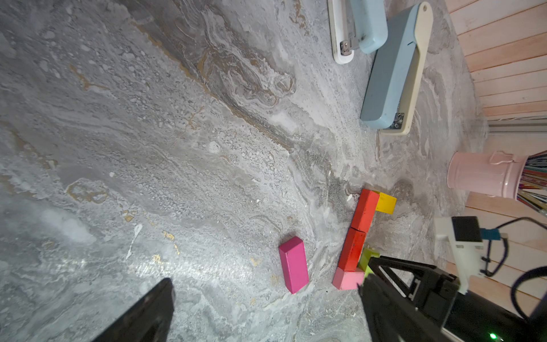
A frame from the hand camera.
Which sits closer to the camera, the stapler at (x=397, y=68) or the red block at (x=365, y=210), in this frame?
the stapler

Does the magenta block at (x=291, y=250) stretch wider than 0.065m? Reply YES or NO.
NO

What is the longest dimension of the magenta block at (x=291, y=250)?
0.063m

